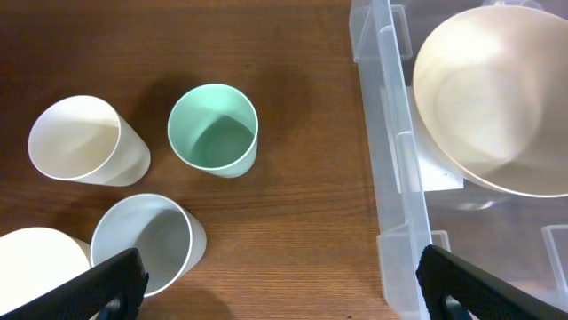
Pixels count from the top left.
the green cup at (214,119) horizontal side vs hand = left
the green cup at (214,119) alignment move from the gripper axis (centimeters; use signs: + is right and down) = -7.5, 2.3
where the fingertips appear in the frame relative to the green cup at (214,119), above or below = below
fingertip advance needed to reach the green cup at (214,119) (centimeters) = 22.2
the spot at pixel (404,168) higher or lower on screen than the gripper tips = higher
